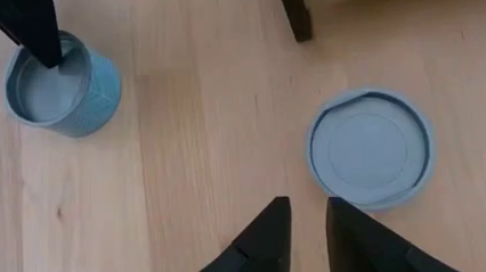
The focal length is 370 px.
Give the straight-line distance between the blue-lidded tin seen at (63, 98) and the tool tip.
[A] 197 millimeters [B] 383 millimeters [C] 52 millimeters [D] 101 millimeters
Answer: A
